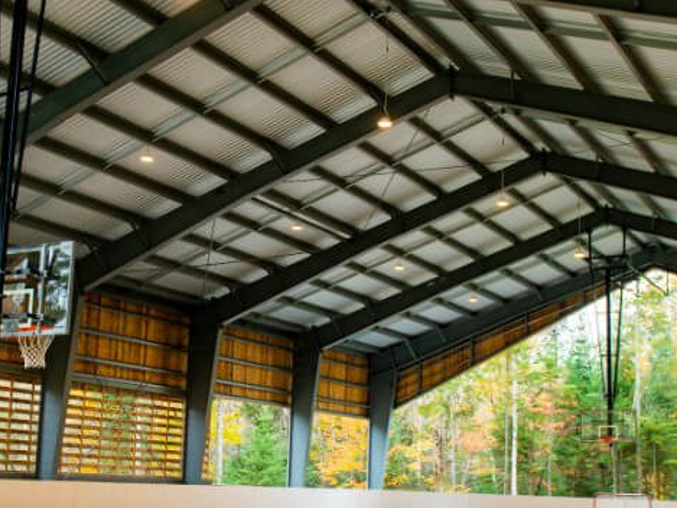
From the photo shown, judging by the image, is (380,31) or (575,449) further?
(575,449)

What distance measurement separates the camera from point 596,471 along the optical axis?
4490 cm

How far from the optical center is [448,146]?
26.7m

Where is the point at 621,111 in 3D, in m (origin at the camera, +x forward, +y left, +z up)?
(20.56, -5.85, 2.92)

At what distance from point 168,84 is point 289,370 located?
1832 centimetres

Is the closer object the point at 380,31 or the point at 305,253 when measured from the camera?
the point at 380,31

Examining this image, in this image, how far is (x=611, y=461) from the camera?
43993mm

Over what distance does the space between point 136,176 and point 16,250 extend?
760 cm

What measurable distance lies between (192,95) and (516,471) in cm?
3075

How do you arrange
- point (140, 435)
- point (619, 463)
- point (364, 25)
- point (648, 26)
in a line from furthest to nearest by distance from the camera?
point (619, 463) > point (140, 435) > point (364, 25) > point (648, 26)

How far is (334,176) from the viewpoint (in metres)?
26.6

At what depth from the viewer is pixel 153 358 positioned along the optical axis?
31002 millimetres

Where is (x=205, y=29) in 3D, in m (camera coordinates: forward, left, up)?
(18.22, 2.51, 4.19)

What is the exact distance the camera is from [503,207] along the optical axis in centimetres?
3137

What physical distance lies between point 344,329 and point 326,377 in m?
2.67

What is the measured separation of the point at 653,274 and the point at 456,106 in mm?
25139

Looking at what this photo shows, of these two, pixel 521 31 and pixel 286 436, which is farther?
pixel 286 436

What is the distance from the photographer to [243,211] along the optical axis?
27.8 metres

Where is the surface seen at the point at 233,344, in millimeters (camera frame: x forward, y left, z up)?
(34478, 3834, -3283)

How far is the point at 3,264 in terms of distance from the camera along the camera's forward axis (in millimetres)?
14594

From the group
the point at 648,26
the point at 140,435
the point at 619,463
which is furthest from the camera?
the point at 619,463

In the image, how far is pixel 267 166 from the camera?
24771 millimetres

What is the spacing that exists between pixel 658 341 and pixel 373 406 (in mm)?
14307
